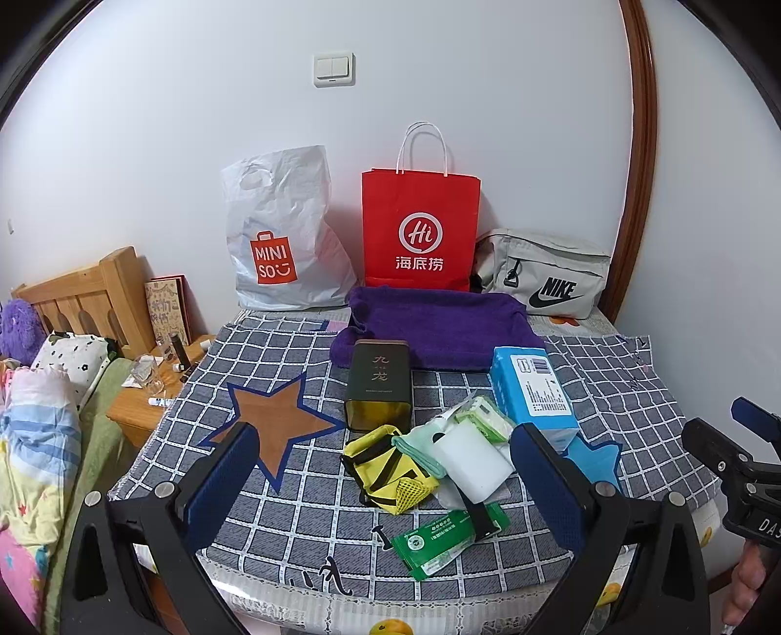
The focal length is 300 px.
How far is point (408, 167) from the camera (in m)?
0.59
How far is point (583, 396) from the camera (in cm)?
40.9
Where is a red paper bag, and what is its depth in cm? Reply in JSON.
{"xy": [419, 229], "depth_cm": 55.6}
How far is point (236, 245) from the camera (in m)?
0.52
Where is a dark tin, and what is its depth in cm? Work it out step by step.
Location: (378, 385)
Opposite edges: (346, 387), (412, 387)
Size in pixels = 412 - 346 = 66 px
Physical size ≈ 7.9 cm
Depth = focal length × physical size / size in pixels = 300 × 7.9 / 66 = 35.9 cm
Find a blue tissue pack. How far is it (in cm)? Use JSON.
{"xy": [531, 391], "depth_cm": 35.6}
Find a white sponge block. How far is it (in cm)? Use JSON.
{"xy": [471, 459], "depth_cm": 28.0}
